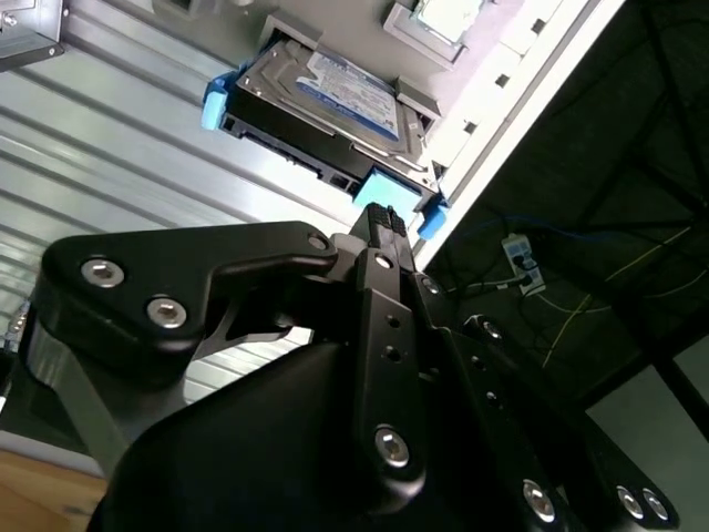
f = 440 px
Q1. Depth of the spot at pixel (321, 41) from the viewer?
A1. About 11.8 inches.

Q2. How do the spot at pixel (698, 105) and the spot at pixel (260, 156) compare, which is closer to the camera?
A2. The spot at pixel (260, 156).

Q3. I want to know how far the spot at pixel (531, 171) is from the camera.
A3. About 47.8 inches.

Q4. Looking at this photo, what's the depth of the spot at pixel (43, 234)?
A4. About 16.2 inches.

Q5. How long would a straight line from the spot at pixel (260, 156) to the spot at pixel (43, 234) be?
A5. About 9.1 inches.

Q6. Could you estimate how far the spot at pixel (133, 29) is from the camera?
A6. About 12.1 inches.

